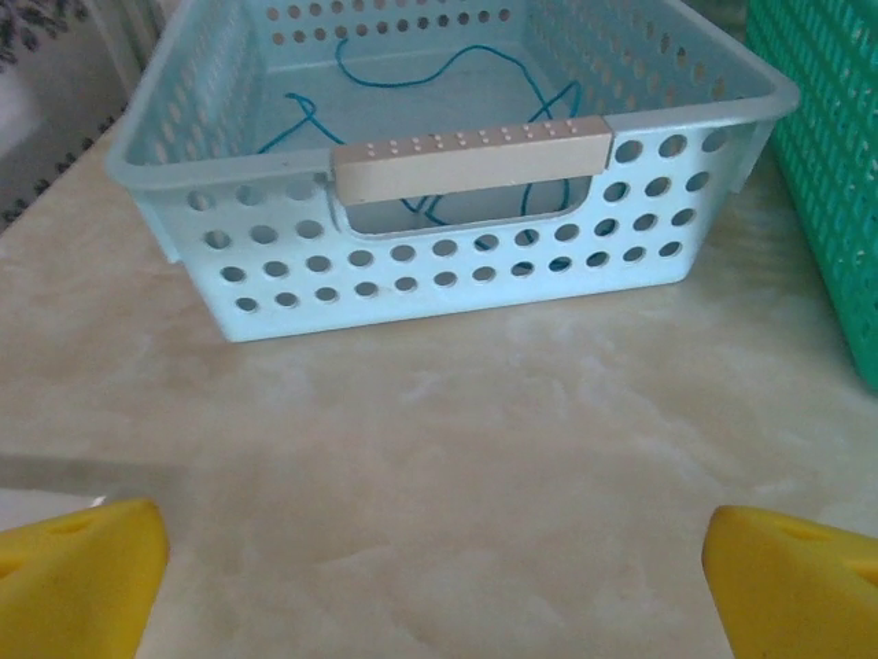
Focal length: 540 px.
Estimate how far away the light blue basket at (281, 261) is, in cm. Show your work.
True size ≈ 20.1 cm
Opposite edges: (109, 170), (749, 170)
Size in pixels = 749 − 109 = 640 px
Depth = focal length × true size / size in pixels = 540 × 20.1 / 640 = 17.0 cm
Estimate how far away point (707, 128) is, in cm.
16.2
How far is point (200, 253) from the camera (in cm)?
17.1
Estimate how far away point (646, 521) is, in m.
0.159
